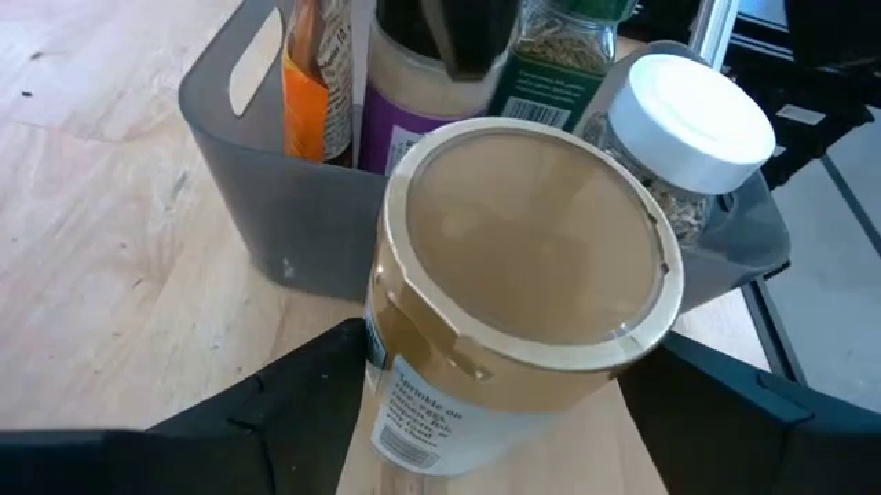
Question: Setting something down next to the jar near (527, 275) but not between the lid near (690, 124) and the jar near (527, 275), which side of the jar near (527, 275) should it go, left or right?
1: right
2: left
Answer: 2

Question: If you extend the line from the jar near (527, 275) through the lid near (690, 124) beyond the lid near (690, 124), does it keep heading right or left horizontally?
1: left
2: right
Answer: 2

